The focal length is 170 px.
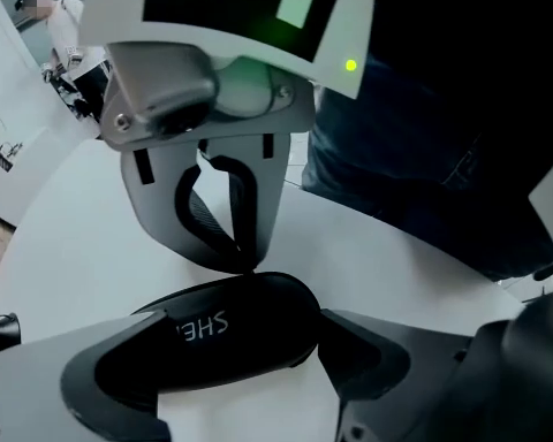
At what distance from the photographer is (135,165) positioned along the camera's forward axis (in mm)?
73

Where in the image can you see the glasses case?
(218, 333)

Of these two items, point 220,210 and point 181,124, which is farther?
point 220,210

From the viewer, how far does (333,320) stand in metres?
0.072

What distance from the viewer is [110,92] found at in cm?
4.8

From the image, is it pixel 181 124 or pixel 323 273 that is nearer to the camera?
pixel 181 124

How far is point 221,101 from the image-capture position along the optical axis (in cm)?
6.6

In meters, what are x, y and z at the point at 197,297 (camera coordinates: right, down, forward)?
(-0.045, 0.045, 0.089)

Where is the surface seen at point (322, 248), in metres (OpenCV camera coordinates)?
(0.046, 0.027, 0.174)

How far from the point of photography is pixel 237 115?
0.249 feet

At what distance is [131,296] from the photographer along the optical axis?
13.1cm

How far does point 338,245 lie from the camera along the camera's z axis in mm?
177

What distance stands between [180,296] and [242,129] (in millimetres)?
108

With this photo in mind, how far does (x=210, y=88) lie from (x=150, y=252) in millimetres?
178

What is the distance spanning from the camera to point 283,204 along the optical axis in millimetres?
195

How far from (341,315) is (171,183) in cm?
11.4

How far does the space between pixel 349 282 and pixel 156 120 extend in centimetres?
18.4

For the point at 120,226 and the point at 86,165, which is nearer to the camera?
the point at 120,226
